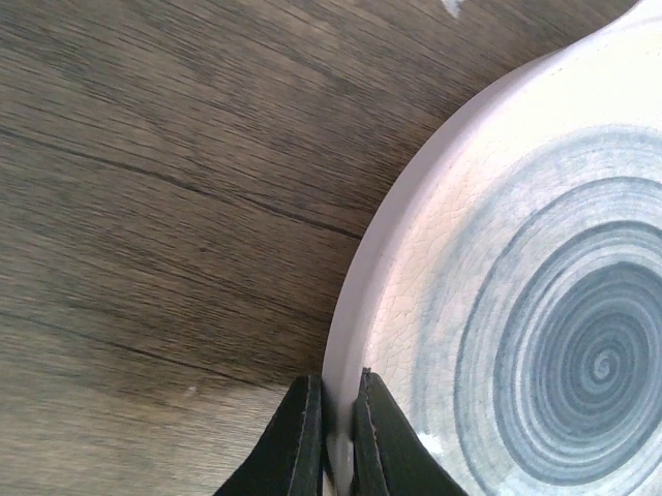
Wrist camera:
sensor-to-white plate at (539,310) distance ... 11 centimetres
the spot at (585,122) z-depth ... 11 centimetres
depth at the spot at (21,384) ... 8 centimetres
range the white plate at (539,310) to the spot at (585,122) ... 5 centimetres
